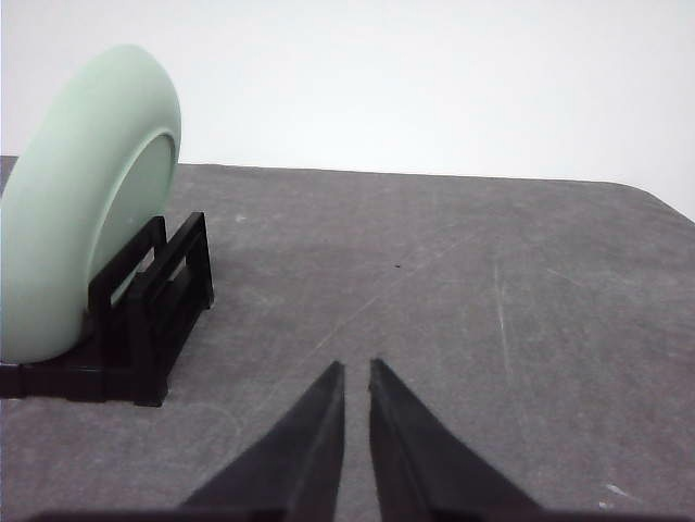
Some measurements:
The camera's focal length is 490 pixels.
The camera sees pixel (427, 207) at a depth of 0.596 metres.
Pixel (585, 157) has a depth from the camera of 0.703 metres.
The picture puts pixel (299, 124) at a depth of 0.689 metres.
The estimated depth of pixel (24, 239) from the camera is 0.215 metres.
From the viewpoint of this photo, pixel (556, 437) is 0.285 metres away.
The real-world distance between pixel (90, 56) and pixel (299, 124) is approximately 0.286 metres.
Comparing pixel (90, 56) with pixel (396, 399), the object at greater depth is pixel (90, 56).
